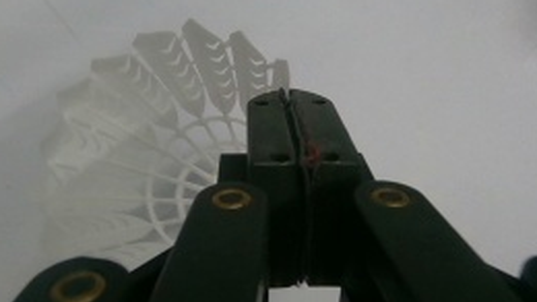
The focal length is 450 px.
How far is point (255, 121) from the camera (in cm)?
10.3
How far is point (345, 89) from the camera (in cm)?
18.9
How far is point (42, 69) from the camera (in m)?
0.157
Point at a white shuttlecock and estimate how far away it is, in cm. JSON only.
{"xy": [153, 116], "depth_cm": 16.4}
